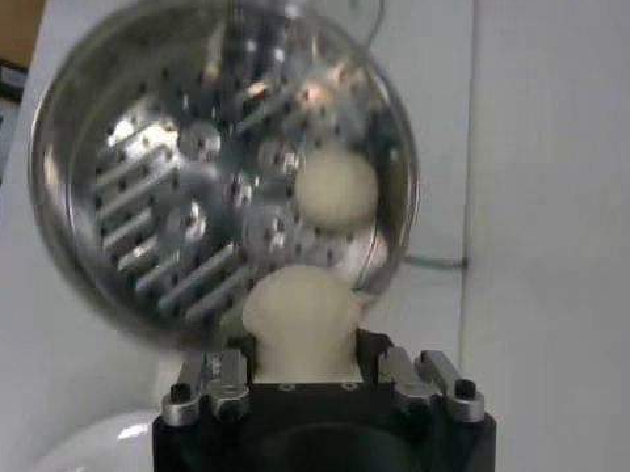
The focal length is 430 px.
the depth at point (452,357)?
(A) 180.7 cm
(B) 57.7 cm
(C) 84.4 cm
(D) 123.5 cm
(B)
Pick the nearer of point (34,248) and point (143,13).
(A) point (143,13)
(B) point (34,248)
(A)
In this picture, how far from the camera is point (355,102)?
(A) 19.2 cm
(B) 9.0 cm
(C) 40.9 cm
(D) 4.2 cm
(C)
